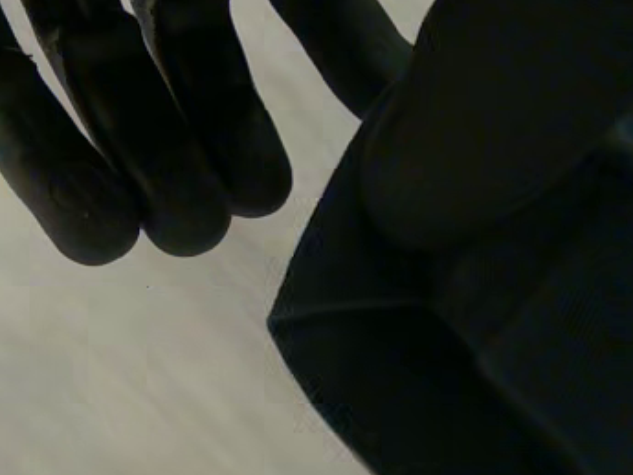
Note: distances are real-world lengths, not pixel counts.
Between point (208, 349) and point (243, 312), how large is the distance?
43 millimetres

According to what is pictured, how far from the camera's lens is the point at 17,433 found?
1.747 ft

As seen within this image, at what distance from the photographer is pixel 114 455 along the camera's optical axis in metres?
0.55

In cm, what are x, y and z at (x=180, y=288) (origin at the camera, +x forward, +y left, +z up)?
(59.1, 11.3, -4.3)

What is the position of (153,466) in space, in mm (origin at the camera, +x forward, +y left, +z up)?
(554, 129, -181)

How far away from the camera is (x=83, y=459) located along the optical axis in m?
0.54

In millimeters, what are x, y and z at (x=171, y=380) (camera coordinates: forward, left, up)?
(573, 117, -116)

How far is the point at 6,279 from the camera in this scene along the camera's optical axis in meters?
0.56

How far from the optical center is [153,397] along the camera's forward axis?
0.57 metres

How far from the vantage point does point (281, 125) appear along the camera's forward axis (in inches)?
25.68

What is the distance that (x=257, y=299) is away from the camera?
608 millimetres

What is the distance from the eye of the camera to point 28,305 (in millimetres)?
555

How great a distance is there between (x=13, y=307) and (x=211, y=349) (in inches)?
6.35

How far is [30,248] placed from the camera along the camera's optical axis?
22.21 inches
